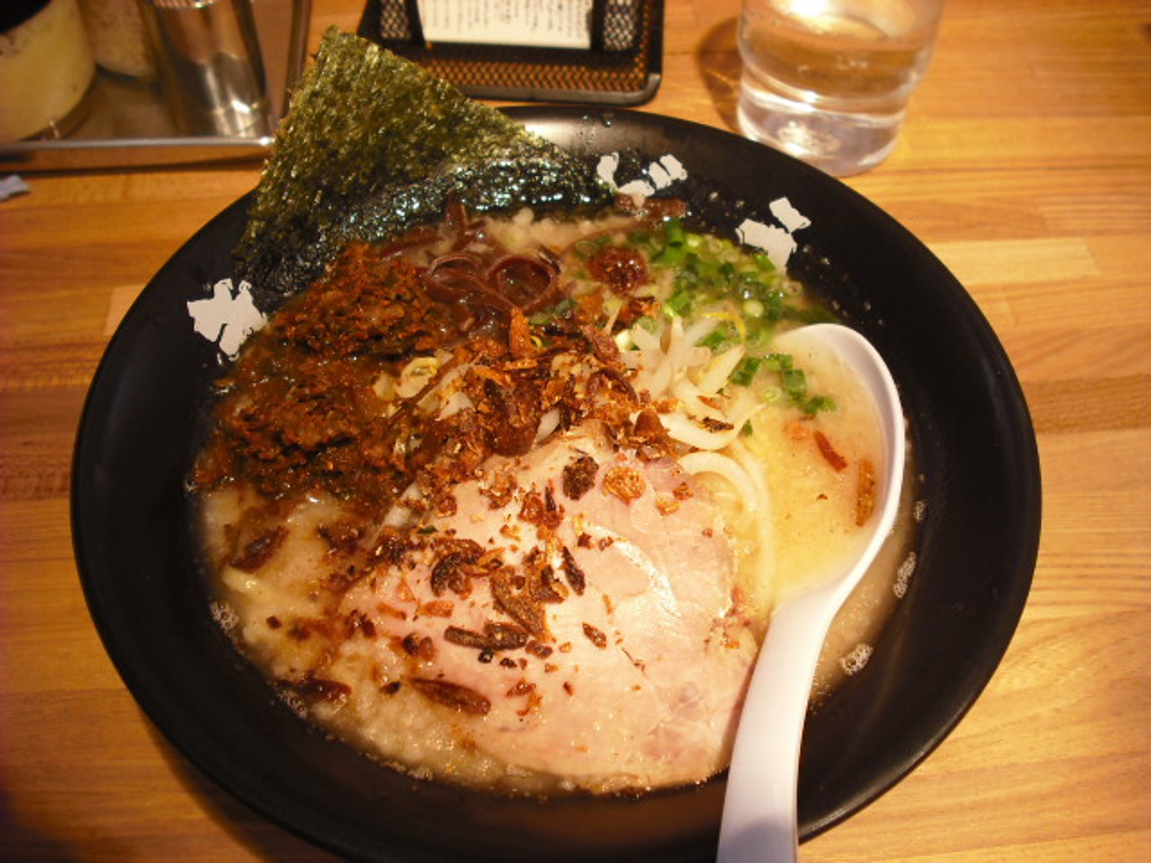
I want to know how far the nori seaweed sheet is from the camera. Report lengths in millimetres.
337 mm
